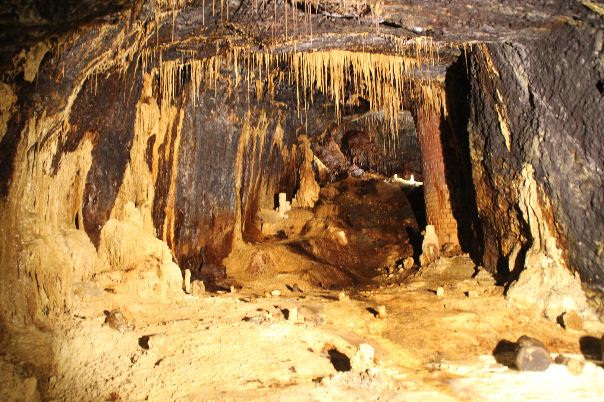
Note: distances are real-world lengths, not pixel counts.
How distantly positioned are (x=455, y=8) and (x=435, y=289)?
4.92 metres

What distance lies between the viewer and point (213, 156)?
1027cm

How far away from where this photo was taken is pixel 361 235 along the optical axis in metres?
14.0

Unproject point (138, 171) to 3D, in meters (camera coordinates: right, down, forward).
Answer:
(-3.13, -0.58, 7.23)

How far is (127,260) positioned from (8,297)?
1.87 meters

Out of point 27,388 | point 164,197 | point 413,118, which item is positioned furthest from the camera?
point 413,118

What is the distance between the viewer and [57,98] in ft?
16.1

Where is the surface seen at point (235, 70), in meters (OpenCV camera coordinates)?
(-1.48, -2.92, 8.42)

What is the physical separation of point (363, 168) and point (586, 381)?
1670cm

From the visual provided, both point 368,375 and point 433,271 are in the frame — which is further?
point 433,271

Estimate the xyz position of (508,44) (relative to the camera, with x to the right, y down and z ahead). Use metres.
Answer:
(3.36, -2.55, 6.14)

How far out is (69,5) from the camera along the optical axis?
13.8 feet

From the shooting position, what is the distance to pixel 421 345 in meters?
4.84

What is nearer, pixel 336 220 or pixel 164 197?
pixel 164 197

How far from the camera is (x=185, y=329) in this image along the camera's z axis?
482 centimetres

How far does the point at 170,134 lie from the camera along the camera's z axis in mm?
8281

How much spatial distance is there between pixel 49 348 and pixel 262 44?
5.84 m

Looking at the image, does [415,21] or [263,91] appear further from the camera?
[263,91]

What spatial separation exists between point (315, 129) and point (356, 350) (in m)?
12.5

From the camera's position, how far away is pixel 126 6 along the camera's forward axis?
482 cm

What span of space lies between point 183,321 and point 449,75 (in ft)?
24.3

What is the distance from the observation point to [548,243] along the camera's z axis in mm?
5930

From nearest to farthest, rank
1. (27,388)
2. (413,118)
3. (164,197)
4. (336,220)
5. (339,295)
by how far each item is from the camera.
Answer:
(27,388)
(339,295)
(164,197)
(413,118)
(336,220)
